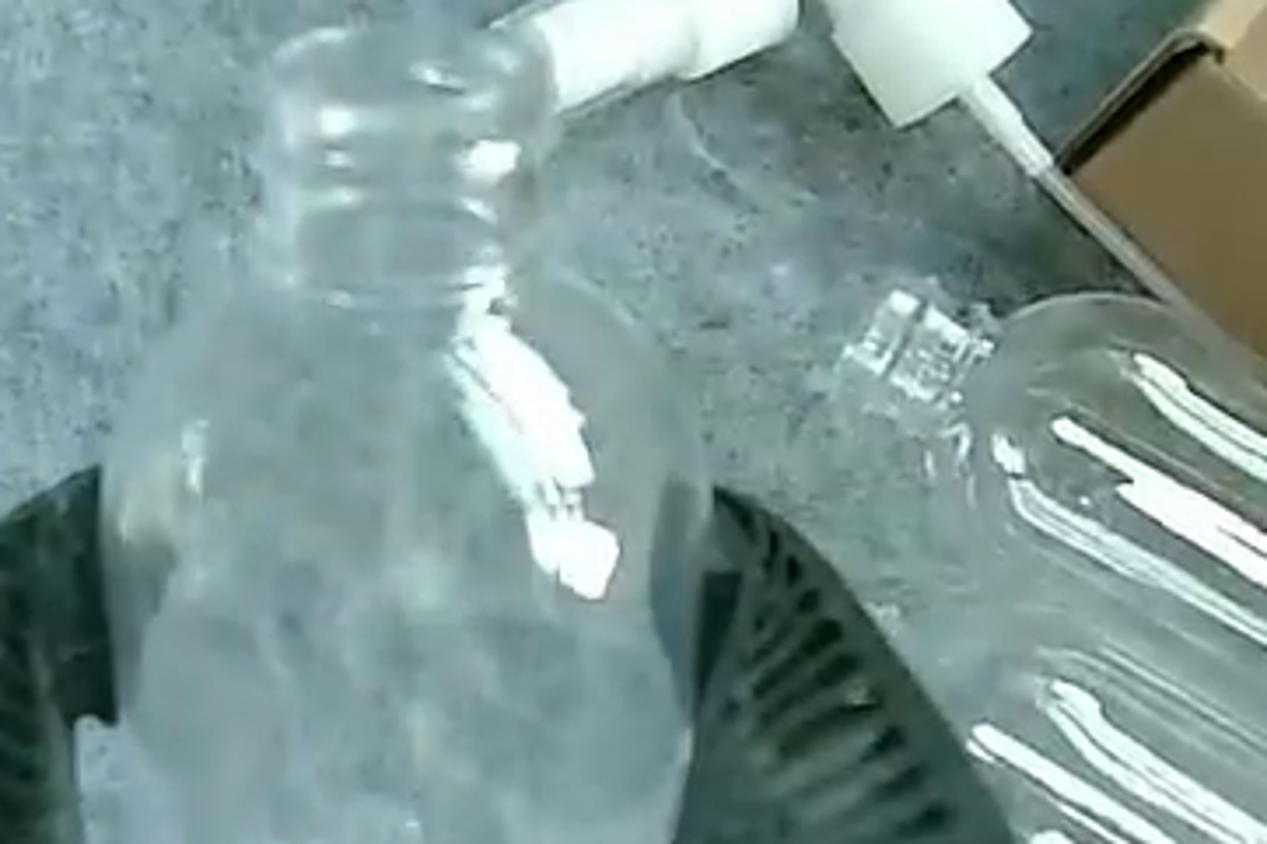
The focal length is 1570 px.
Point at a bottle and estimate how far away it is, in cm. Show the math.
Position in the image: (411, 488)
Edge pixels: (106, 546), (705, 546)
Span in pixels = 705 - 106 = 599 px
Actual span ≈ 4.7 cm
Distance from the camera = focal length · actual span / span in pixels = 1570 · 4.7 / 599 = 12.3 cm
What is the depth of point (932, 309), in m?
0.23
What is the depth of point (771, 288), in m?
0.23
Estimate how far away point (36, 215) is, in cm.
22.0
